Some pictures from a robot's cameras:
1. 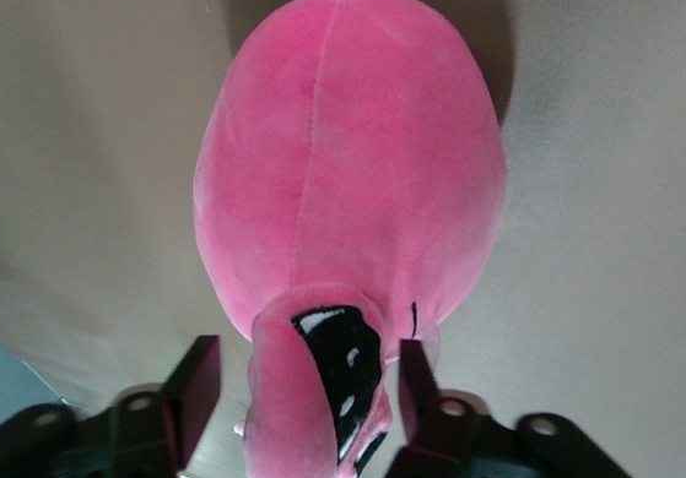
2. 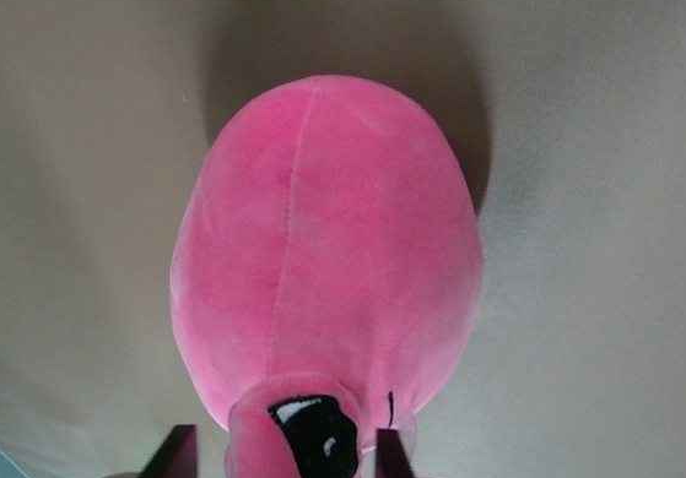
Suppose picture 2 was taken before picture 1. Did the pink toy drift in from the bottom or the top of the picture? the bottom
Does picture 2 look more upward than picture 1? yes
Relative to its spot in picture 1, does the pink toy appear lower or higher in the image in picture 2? lower
